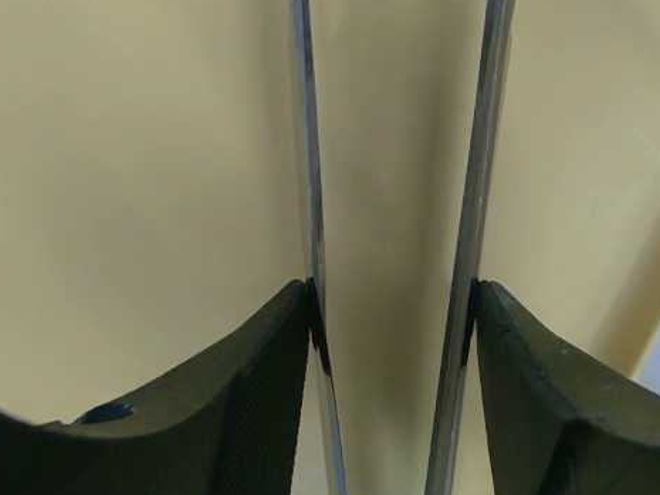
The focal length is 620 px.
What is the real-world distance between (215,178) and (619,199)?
0.356ft

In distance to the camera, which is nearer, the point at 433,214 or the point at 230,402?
the point at 230,402

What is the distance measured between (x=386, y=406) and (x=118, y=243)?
0.09 metres

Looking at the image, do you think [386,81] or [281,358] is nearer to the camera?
[281,358]

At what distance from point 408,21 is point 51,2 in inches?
3.73

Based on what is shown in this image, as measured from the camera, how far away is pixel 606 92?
0.15 m

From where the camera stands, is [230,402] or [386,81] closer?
[230,402]

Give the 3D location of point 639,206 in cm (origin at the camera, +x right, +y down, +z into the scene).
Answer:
(8.3, -1.1, 15.6)

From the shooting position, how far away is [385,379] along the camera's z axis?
6.60 inches

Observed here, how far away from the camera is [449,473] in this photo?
6.63 inches

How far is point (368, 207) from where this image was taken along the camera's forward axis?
0.16m

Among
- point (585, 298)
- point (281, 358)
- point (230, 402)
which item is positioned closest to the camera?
point (230, 402)

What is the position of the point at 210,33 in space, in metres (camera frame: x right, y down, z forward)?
(-0.031, -0.057, 0.163)

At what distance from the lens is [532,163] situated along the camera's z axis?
0.520 ft

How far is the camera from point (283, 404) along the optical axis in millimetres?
110

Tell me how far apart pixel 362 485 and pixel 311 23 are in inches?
4.95

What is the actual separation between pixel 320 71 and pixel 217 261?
58 millimetres

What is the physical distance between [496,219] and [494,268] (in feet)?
0.04

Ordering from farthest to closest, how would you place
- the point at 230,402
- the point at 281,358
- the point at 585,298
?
the point at 585,298, the point at 281,358, the point at 230,402

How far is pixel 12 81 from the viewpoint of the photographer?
17.0 centimetres

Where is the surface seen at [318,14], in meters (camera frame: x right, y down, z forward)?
(-0.003, -0.062, 0.160)

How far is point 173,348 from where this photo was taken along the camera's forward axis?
0.17 metres

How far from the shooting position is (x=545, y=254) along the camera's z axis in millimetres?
160
